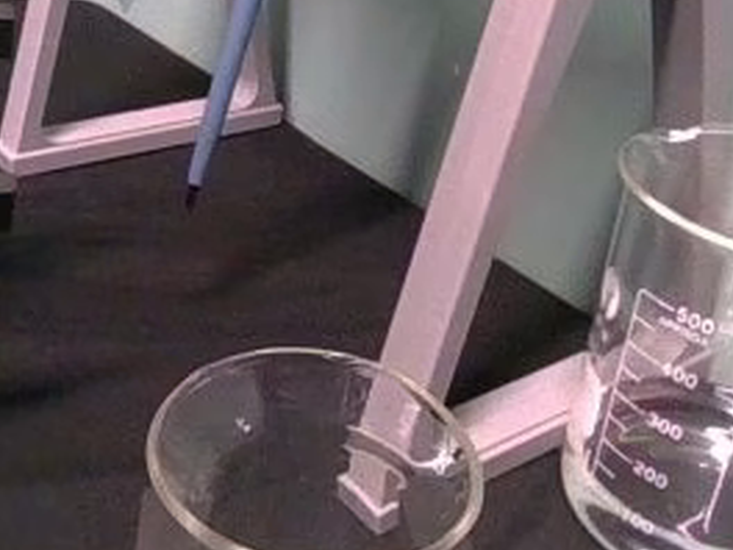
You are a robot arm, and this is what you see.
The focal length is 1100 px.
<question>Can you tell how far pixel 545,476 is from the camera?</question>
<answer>38.3 centimetres</answer>
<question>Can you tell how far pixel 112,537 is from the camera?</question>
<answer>33.4 centimetres</answer>
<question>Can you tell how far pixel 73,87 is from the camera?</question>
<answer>64.2 centimetres</answer>
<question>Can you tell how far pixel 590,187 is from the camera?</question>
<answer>46.4 centimetres</answer>
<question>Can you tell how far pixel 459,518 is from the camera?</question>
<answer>14.9 centimetres</answer>
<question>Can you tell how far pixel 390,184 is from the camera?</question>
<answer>56.8 centimetres</answer>
